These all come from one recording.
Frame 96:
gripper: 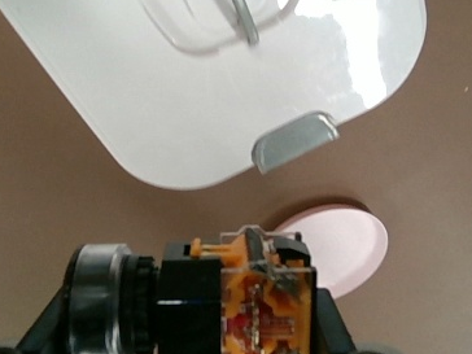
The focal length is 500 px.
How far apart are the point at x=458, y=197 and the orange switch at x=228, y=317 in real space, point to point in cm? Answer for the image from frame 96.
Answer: 63.7
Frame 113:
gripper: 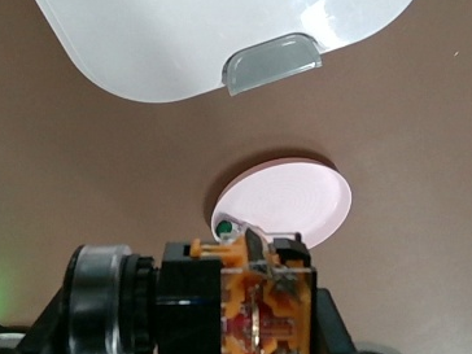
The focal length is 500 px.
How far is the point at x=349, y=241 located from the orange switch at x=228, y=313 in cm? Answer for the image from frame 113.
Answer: 64.2
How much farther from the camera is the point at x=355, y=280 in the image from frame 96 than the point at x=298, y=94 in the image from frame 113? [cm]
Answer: 19.0
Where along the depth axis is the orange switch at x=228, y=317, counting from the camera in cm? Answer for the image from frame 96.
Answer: 13.3
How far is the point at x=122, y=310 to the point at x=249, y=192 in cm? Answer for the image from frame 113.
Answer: 48.6
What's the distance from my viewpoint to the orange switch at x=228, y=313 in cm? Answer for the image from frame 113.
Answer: 13.3
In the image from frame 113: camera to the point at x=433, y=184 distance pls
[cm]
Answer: 69.5
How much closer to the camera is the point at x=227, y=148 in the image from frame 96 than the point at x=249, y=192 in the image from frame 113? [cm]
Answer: 26.1
